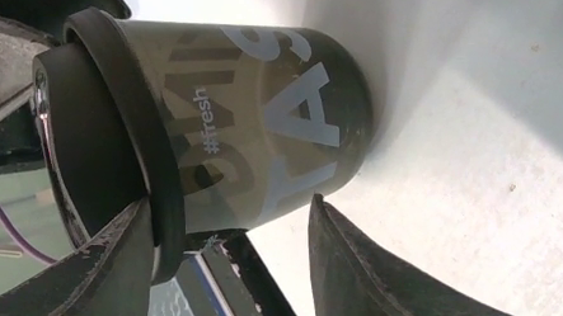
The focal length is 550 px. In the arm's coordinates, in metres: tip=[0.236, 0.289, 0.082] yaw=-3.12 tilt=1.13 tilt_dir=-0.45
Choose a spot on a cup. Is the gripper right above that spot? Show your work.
Cup: pixel (253, 130)
Where the gripper would land: (435, 151)
Error right in the picture ≈ -0.020 m
Error up in the picture ≈ 0.012 m
Picture right, in the arm's axes = (cos(yaw), sin(yaw)) = (cos(-3.12), sin(-3.12)) = (-1.000, -0.022)
Picture up, in the arm's axes = (-sin(yaw), cos(yaw)) = (0.022, -1.000)
Move = error right × picture right + error up × picture up = -0.020 × (-1.000, -0.022) + 0.012 × (0.022, -1.000) = (0.020, -0.012) m
Target = tip + move = (0.236, 0.289) + (0.020, -0.012) = (0.256, 0.277) m
Distance to move = √(0.020² + (-0.012)²) = 0.023 m
Lined up (within 0.02 m)? 0.023 ≥ 0.02, so no
